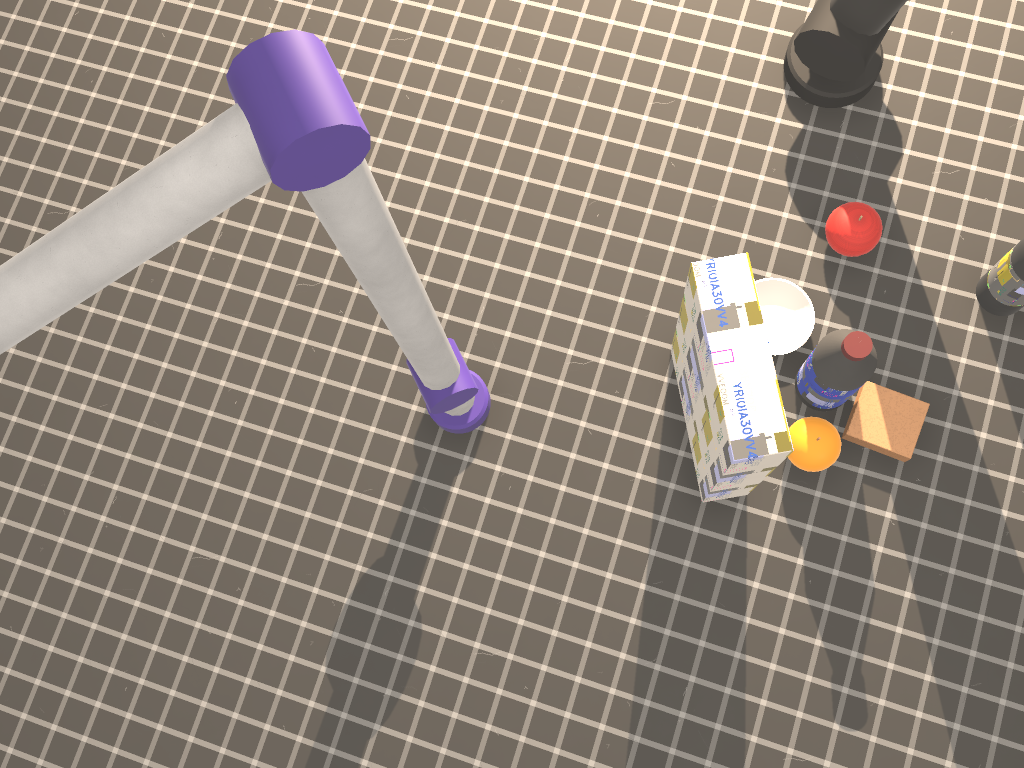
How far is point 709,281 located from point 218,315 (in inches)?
27.39

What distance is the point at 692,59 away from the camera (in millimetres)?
1387

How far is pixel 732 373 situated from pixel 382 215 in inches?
15.80

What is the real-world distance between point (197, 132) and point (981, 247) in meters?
1.046

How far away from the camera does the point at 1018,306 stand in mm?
1231

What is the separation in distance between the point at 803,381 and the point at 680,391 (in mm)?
147

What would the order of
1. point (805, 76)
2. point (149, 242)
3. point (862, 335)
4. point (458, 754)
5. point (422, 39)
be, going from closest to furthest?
point (149, 242)
point (862, 335)
point (458, 754)
point (805, 76)
point (422, 39)

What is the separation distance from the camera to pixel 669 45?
1.395m

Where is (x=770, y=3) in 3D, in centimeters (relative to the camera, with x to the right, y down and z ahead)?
(35.3, -51.9, 139.6)

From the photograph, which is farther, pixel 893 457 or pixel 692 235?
pixel 692 235

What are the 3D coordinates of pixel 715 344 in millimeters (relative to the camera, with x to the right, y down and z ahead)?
(192, -37, 964)

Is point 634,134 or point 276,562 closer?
point 276,562

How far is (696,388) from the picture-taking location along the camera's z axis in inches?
43.69

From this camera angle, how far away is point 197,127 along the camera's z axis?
1.431 m

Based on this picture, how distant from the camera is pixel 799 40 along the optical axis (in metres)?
1.261

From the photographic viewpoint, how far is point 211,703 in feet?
4.086

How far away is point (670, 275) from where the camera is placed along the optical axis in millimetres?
1319
